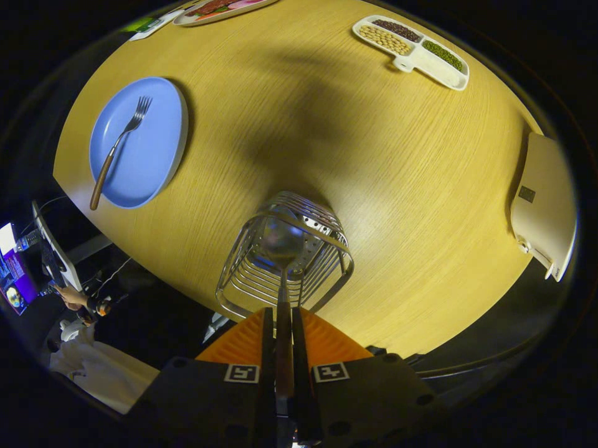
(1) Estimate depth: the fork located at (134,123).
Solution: 17.8 cm, roughly.
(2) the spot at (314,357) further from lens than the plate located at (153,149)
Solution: no
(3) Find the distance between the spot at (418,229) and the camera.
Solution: 20.8 cm or so.
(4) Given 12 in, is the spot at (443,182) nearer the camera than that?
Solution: yes
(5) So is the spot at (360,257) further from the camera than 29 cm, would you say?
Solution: no
